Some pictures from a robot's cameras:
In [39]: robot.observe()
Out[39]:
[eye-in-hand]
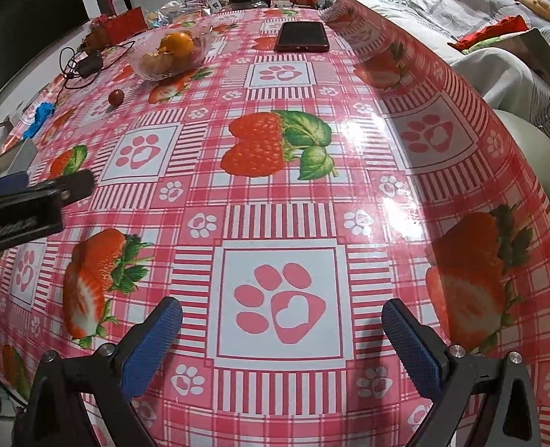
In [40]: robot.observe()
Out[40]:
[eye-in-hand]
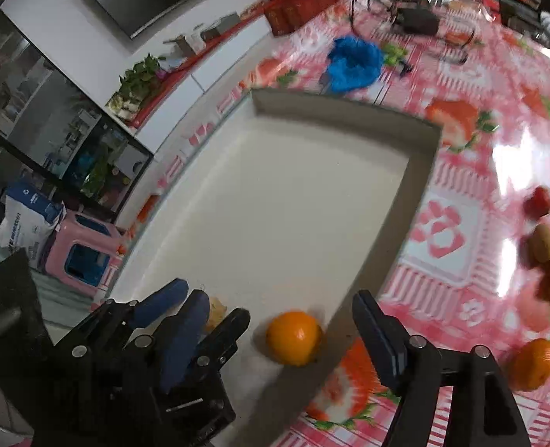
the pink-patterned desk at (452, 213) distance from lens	14.2 cm
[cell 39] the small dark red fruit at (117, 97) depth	22.8 cm
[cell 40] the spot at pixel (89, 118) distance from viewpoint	91.8 cm
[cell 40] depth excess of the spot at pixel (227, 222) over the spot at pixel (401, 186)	4.9 cm
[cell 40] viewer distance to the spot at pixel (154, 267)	22.9 cm
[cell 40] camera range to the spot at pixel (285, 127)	23.8 cm
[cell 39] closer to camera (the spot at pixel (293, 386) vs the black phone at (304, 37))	The spot at pixel (293, 386)
